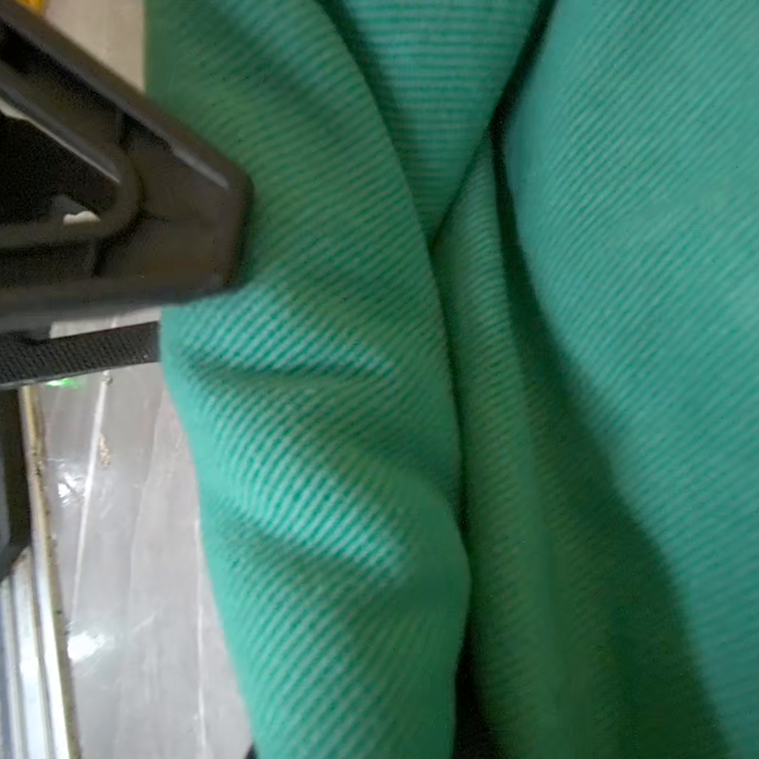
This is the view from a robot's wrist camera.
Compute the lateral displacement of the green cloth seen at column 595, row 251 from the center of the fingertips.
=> right: 0.03 m
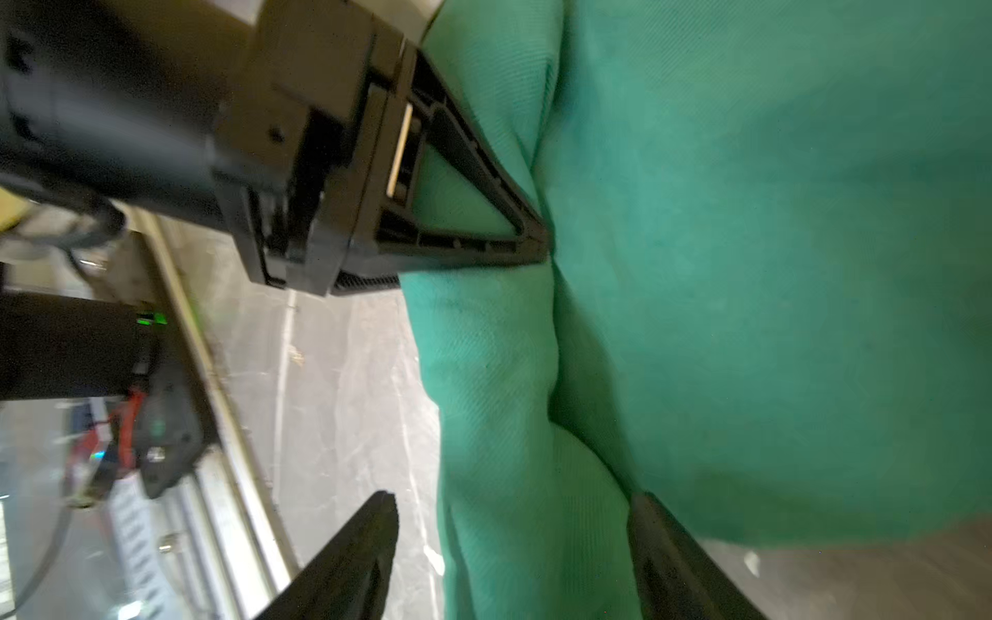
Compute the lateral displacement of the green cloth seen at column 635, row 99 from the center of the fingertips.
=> right: 0.05 m
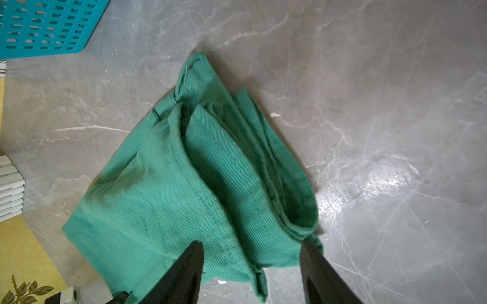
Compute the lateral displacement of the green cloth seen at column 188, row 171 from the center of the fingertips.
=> left: 0.05 m
